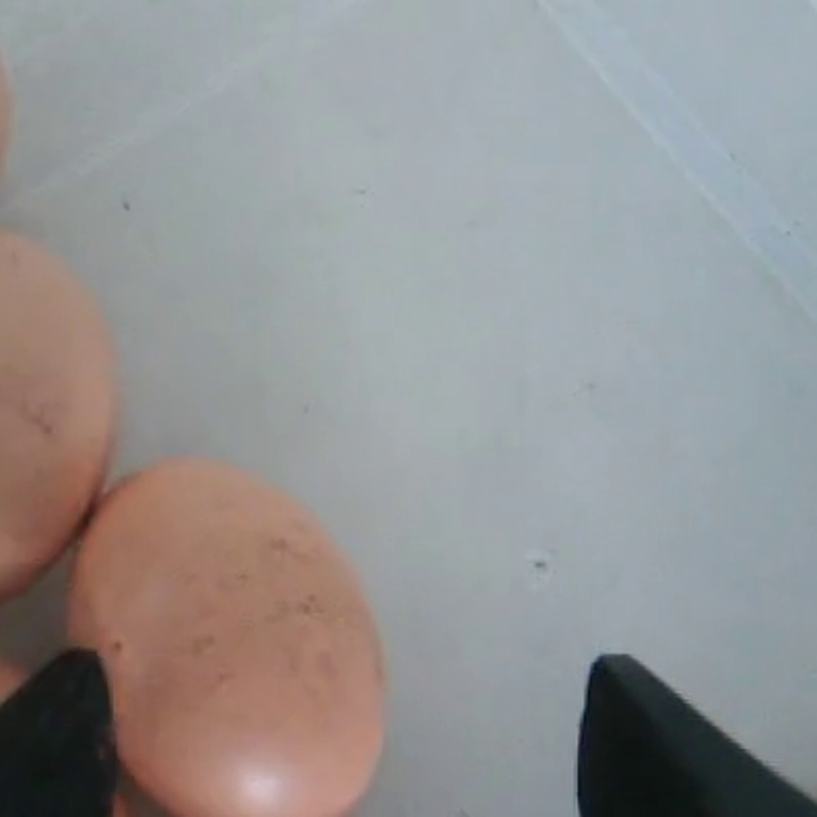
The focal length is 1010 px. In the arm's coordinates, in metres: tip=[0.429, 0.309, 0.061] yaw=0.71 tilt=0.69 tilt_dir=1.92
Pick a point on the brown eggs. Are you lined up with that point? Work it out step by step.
Brown eggs: pixel (227, 652)
Spot straight below the gripper: (335, 724)
Error right in the image ≈ -0.014 m
Error up in the image ≈ 0.008 m
Image right, in the arm's axes = (cos(yaw), sin(yaw)) = (cos(0.71), sin(0.71)) = (0.758, 0.652)
Image up, in the arm's axes = (-sin(yaw), cos(yaw)) = (-0.652, 0.758)
Move = error right × image right + error up × image up = -0.014 × (0.758, 0.652) + 0.008 × (-0.652, 0.758) = (-0.016, -0.003) m
Goal = tip + move = (0.429, 0.309) + (-0.016, -0.003) = (0.413, 0.306) m
Length of the move = √((-0.016)² + (-0.003)²) = 0.016 m
Lined up (within 0.02 m)? 0.016 < 0.02, so yes
